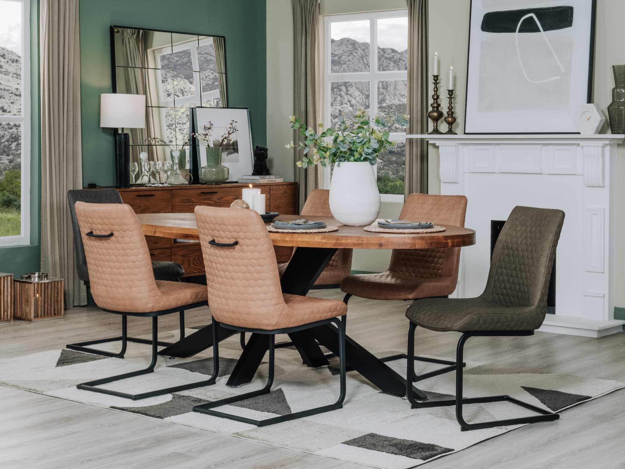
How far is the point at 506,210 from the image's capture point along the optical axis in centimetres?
569

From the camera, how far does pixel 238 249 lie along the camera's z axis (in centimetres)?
324

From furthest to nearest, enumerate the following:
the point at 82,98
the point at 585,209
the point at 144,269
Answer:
the point at 82,98, the point at 585,209, the point at 144,269

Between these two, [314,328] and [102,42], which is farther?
[102,42]

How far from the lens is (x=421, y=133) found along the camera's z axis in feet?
21.5

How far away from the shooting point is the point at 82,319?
18.6ft

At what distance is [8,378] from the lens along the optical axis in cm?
402

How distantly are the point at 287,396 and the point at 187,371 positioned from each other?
0.70m

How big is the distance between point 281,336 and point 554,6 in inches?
110

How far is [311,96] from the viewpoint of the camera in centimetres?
734

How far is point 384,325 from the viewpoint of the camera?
5471mm

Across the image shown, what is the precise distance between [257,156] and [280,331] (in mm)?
4229

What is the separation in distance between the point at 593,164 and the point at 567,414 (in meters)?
2.19

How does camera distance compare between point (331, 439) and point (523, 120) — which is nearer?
point (331, 439)

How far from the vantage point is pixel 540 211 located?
138 inches

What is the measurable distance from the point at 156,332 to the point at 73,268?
95.8 inches

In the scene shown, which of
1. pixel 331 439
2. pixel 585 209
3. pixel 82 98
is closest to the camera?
pixel 331 439

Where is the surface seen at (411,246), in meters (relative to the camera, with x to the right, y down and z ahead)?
(0.40, 0.05, 3.29)

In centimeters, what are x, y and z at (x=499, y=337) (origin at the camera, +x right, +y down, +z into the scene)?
(118, 65, 522)

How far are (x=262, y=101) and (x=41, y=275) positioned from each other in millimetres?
2948

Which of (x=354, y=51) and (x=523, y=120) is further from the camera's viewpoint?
(x=354, y=51)

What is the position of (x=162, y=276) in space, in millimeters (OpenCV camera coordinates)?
(-872, 246, 4807)

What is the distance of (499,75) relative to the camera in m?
5.66
